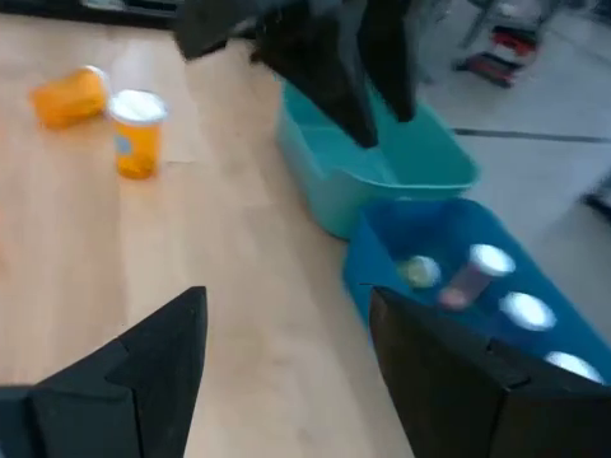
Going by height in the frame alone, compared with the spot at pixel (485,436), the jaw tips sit higher.
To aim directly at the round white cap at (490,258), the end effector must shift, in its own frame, down.
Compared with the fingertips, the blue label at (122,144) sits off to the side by 11.7cm left.
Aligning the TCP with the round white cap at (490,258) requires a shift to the right.
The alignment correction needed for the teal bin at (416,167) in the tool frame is 16.5cm right and 3.1cm down.
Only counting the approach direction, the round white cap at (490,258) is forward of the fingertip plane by 18.1cm.
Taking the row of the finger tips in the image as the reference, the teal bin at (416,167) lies above it.
